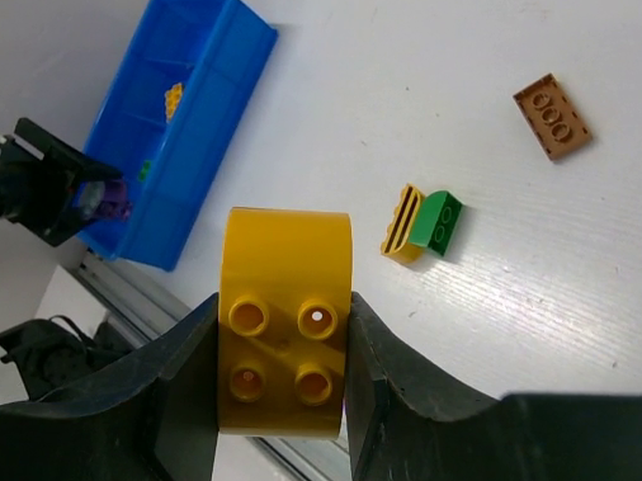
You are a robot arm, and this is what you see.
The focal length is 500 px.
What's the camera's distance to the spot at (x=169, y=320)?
60.5 centimetres

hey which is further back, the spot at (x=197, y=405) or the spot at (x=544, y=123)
The spot at (x=544, y=123)

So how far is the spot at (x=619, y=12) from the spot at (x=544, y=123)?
10.0 centimetres

